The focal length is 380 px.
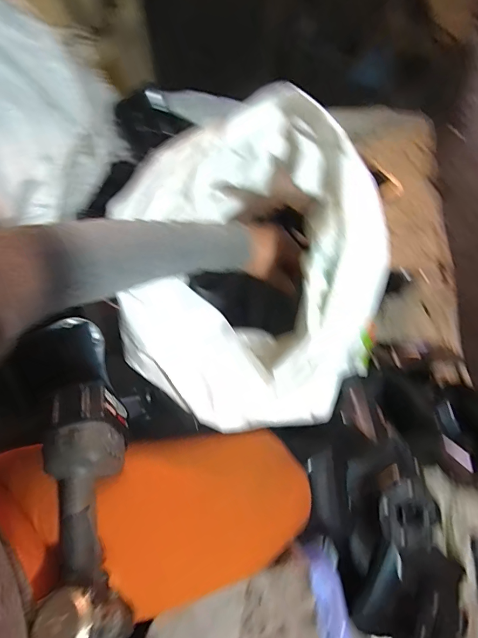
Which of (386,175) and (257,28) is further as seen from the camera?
(257,28)

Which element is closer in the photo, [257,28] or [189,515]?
[189,515]

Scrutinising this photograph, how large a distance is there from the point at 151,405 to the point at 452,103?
1665mm

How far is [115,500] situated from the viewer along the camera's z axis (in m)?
0.436

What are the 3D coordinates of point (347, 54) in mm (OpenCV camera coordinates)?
(415, -1016, 1443)

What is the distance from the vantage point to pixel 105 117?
105.0cm

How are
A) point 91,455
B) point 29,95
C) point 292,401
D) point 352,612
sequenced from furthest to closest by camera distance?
1. point 29,95
2. point 352,612
3. point 292,401
4. point 91,455

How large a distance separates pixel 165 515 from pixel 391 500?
0.374m

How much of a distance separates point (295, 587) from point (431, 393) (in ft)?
1.612

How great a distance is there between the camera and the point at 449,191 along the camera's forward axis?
110.0 centimetres

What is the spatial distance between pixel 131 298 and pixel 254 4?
121.1 cm

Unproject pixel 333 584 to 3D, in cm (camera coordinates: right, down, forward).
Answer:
(12.5, 35.2, 51.2)

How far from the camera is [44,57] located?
778 mm

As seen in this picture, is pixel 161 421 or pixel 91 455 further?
pixel 161 421

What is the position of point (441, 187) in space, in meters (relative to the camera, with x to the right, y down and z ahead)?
(0.590, -0.386, 1.110)

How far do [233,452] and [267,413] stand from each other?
0.266 feet

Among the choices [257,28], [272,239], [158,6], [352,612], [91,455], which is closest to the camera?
[91,455]

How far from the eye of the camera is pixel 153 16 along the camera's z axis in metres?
1.079

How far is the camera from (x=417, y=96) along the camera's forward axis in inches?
60.54

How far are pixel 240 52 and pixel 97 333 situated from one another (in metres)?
1.260

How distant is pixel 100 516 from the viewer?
42.6 centimetres

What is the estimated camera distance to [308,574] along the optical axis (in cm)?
49.6

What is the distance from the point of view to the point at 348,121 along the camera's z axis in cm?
117.4
